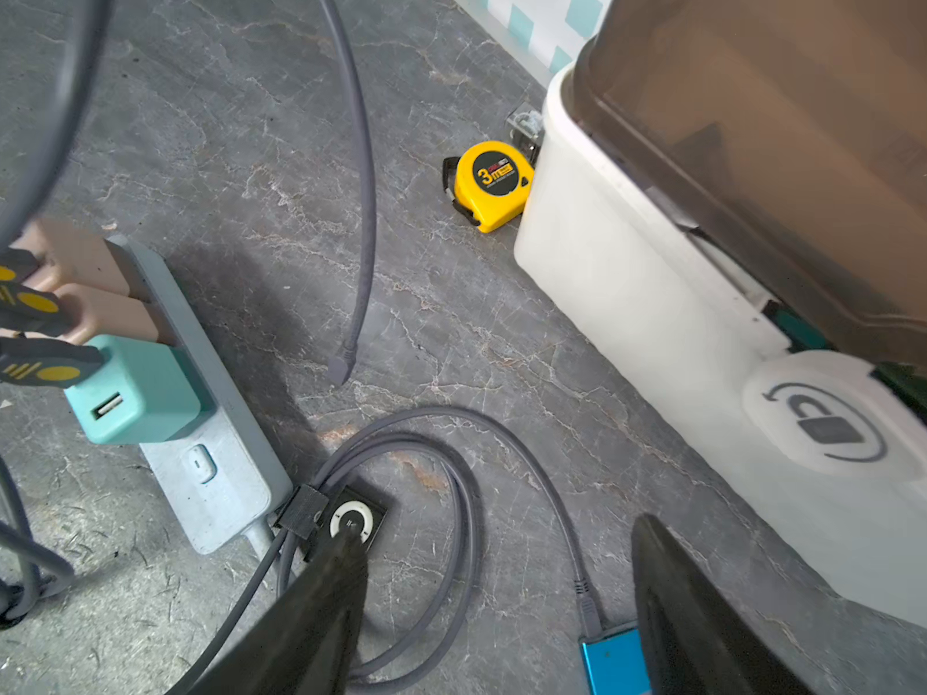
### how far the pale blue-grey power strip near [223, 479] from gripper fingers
17.6 centimetres

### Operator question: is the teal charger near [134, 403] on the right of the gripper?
No

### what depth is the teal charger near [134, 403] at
16.4 centimetres

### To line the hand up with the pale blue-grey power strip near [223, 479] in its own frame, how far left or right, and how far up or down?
14.0 centimetres left; 6.4 centimetres down

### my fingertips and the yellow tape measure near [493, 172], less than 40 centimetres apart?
Yes

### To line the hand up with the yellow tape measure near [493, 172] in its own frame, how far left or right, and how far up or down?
0.1 centimetres left; 6.1 centimetres up

